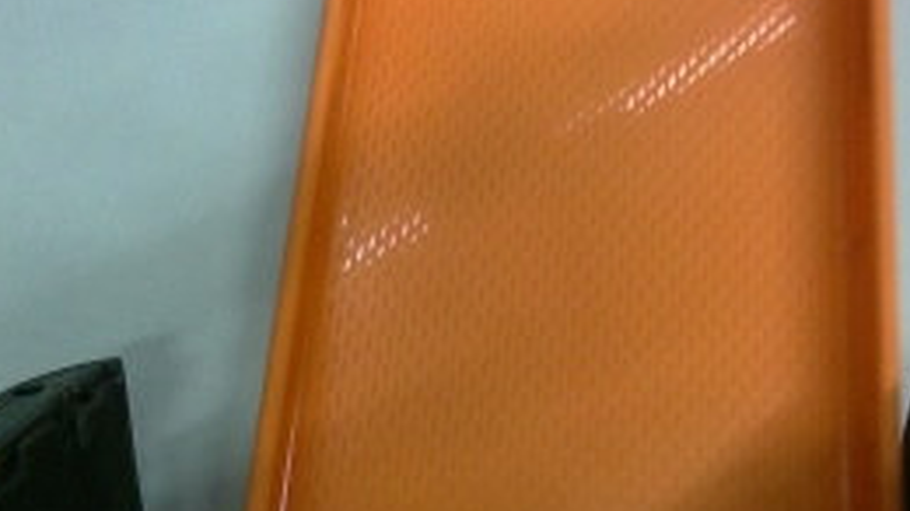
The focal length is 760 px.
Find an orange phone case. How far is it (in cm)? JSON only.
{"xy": [575, 379], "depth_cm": 9.9}
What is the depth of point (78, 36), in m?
0.115
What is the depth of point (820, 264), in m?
0.102
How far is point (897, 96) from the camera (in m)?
0.111
